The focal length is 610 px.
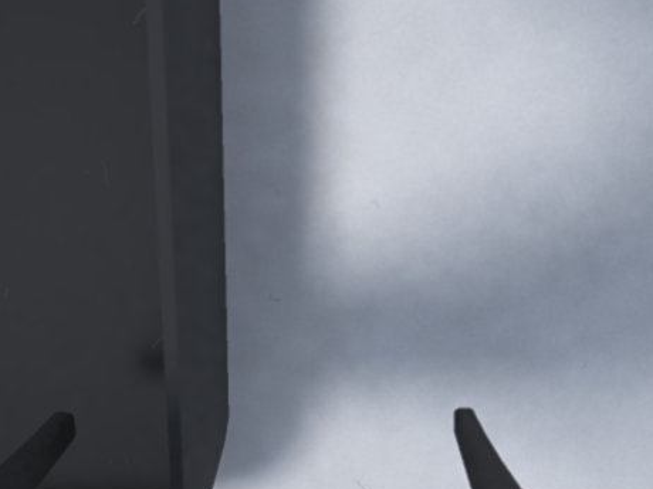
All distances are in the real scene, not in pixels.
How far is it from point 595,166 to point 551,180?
0.011m

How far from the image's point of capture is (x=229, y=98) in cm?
14.1

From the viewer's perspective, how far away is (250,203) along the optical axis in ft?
0.490

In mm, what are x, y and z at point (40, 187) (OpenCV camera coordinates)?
(-67, -14, 145)

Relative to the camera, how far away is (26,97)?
139 millimetres

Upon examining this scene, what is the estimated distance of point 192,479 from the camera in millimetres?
121

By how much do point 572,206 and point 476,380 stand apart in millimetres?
52

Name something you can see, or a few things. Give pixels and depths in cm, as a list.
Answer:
- bin (23, 200): 14.6 cm

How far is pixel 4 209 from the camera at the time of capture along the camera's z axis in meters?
0.147

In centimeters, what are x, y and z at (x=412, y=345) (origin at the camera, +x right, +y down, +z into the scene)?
(2.3, 2.6, 16.1)

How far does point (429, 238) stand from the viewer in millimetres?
152

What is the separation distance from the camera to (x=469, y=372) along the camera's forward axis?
0.536 ft

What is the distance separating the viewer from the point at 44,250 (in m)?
0.150
